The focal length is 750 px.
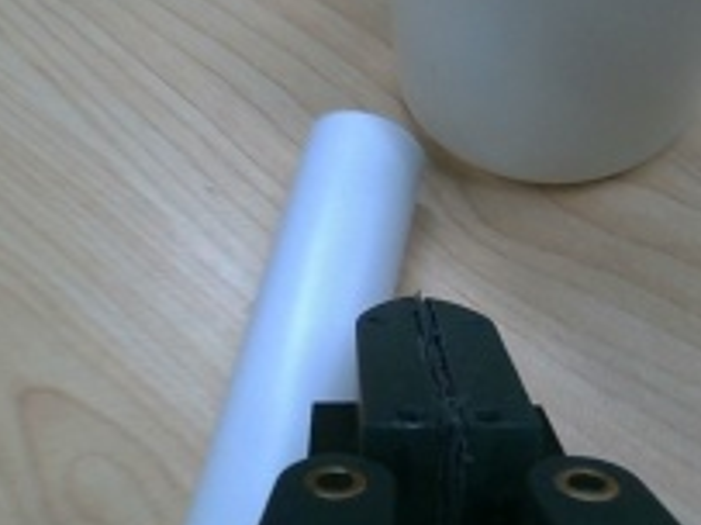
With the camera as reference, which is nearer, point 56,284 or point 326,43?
point 56,284

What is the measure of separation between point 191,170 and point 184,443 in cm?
6.6

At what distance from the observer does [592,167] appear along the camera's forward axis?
6.25 inches

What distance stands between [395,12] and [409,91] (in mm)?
18

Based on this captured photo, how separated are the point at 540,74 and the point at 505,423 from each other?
81 mm

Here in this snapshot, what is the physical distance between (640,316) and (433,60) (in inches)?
2.57

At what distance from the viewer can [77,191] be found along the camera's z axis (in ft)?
0.584

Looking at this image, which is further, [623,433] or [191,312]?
[191,312]

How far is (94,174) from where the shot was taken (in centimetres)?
18.0

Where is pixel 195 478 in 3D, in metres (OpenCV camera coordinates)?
(-0.030, 0.041, 0.141)

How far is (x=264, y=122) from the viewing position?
183 millimetres

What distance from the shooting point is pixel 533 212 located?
6.43 inches

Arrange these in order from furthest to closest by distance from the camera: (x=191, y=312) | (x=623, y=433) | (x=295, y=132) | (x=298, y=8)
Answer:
1. (x=298, y=8)
2. (x=295, y=132)
3. (x=191, y=312)
4. (x=623, y=433)

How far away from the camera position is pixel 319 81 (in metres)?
0.188

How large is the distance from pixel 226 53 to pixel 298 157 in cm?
4.0

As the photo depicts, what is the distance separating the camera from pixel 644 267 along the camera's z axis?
154mm

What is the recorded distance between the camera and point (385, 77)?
0.186m

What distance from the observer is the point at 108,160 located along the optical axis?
18.2 cm

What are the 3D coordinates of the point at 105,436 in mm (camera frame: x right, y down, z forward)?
(-49, 35, 147)

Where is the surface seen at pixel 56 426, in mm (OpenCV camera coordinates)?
(-59, 33, 149)

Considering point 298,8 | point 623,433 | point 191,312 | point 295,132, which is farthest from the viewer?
point 298,8

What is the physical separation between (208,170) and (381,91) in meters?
0.046

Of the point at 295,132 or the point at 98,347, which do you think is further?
the point at 295,132
